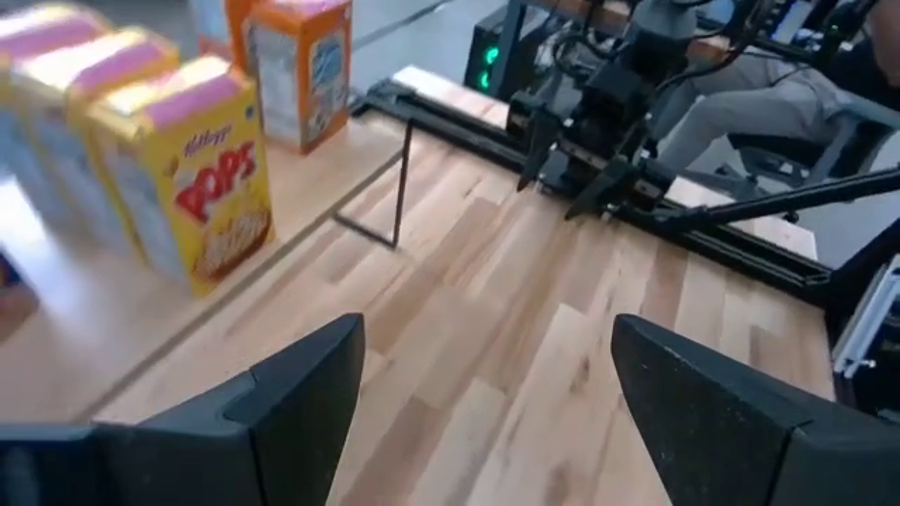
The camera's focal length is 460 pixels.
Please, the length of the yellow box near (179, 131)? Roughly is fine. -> 0.12 meters.
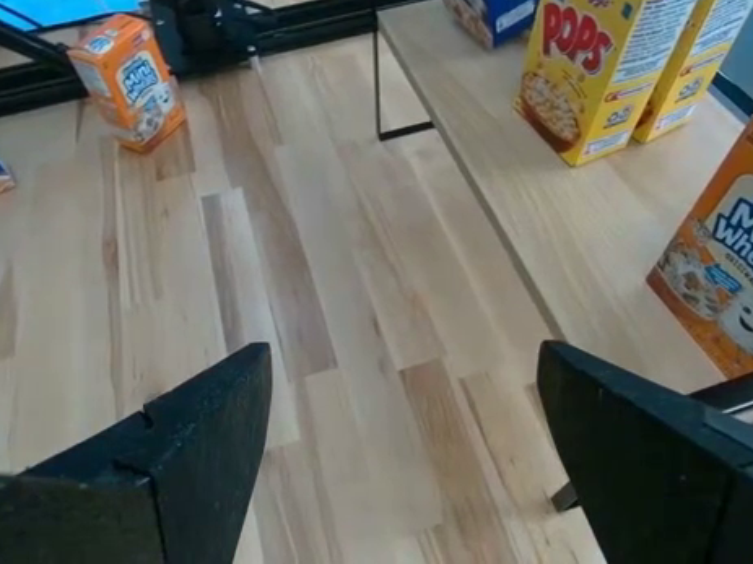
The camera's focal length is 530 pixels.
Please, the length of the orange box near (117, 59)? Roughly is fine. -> 0.13 meters.
